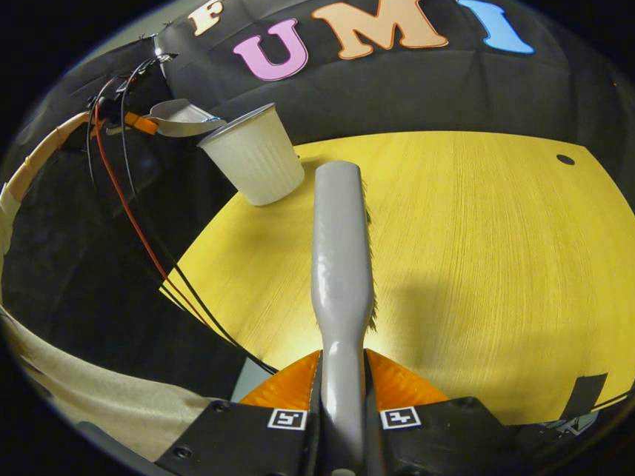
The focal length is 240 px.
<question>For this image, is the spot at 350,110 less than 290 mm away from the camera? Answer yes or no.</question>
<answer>no</answer>
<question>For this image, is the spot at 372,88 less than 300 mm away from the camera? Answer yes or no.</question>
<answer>no</answer>
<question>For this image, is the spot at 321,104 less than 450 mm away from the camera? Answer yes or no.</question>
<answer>no</answer>
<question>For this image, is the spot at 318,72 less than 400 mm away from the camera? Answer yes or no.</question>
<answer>no</answer>
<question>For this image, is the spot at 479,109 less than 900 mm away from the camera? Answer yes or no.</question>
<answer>yes</answer>
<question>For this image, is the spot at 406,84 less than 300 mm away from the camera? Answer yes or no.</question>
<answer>no</answer>
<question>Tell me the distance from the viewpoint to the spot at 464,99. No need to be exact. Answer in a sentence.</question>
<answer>The spot at 464,99 lies at roughly 465 mm from the camera.</answer>
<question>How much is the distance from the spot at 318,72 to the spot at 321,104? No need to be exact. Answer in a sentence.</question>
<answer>The real-world distance between the spot at 318,72 and the spot at 321,104 is approximately 134 mm.</answer>
